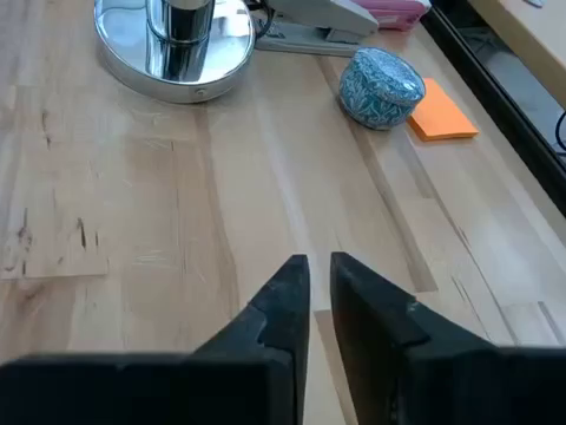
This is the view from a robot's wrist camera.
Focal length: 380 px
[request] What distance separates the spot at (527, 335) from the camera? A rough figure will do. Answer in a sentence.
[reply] The camera sees the spot at (527, 335) at a depth of 9 inches.
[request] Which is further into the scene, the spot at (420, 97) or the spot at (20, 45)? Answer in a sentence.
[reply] Depth comparison of the spot at (420, 97) and the spot at (20, 45): the farther is the spot at (420, 97).
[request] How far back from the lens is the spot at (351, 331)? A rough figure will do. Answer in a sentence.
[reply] The image puts the spot at (351, 331) at a depth of 3 inches.
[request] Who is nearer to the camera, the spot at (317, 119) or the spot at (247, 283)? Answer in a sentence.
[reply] Between the spot at (247, 283) and the spot at (317, 119), the nearer to the camera turns out to be the spot at (247, 283).
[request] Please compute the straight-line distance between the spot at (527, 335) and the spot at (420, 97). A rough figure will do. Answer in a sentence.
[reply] Measured point to point, the spot at (527, 335) and the spot at (420, 97) are 7 inches apart.
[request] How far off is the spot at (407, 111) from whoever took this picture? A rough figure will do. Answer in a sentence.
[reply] The distance from the camera to the spot at (407, 111) is 11 inches.
